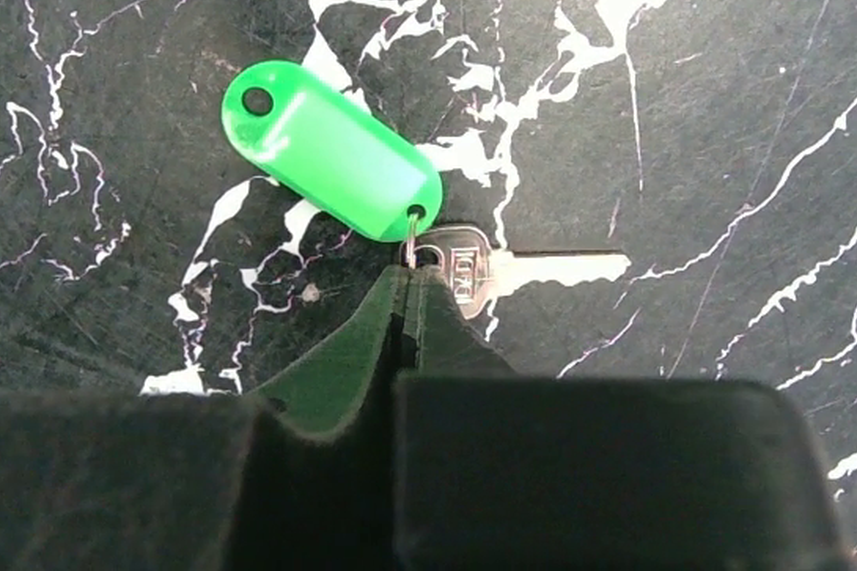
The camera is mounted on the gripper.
Which is horizontally closer to the right edge of the image, the metal key at pixel (488, 272) or the green key at pixel (308, 137)?
the metal key
Suppose a robot labels objects in order along a horizontal pass, and the metal key at pixel (488, 272) gets a later label than the green key at pixel (308, 137). Did it start at the right or left?
left
Which of the metal key at pixel (488, 272) or the green key at pixel (308, 137) survives longer if the picture is cropped downward from its top?
the metal key
